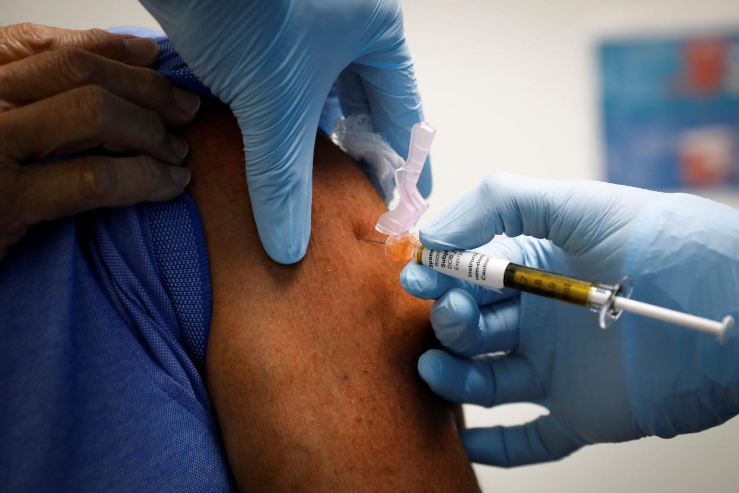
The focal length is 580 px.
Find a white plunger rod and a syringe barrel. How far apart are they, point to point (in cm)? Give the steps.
White plunger rod: at (668, 315), depth ≈ 17.3 cm
Syringe barrel: at (504, 275), depth ≈ 20.9 cm
Offset across the image ≈ 4.2 cm
Depth offset = 20.9 - 17.3 = 3.6 cm
Straight-line distance = √(offset across the image² + depth offset²) = √(4.2² + 3.6²) = 5.5 cm
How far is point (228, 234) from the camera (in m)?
0.22
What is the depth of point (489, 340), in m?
0.26
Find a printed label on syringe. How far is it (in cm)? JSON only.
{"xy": [467, 266], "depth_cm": 21.6}
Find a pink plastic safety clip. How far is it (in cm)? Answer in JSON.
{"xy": [409, 184], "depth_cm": 22.4}
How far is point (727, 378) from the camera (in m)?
0.21
